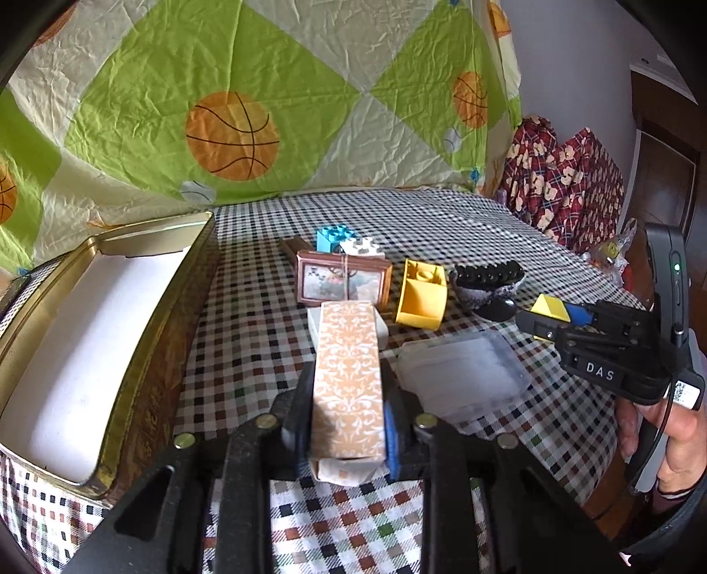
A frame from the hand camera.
Q1. Estimate the camera's range to point column 462, row 201.
A1. 518 mm, roughly.

Q2. Tell me the distance from the camera to point column 216, row 401.
A2. It's about 142 mm away.

Q3. Point column 333, row 117: more than 730 mm from the lens or not?
A3. no

Q4. nearer the camera? point column 454, row 180 or point column 314, row 447
A4. Looks like point column 314, row 447.

Q5. What's the distance to point column 515, row 299 from the camera position?
A5. Somewhere near 248 mm.

Q6. Distance of point column 333, row 117 relative to point column 454, row 180?
A6. Around 353 mm, point to point.

Q7. Looking at this photo, what's the depth of point column 415, row 149?
A7. 501 mm or so.

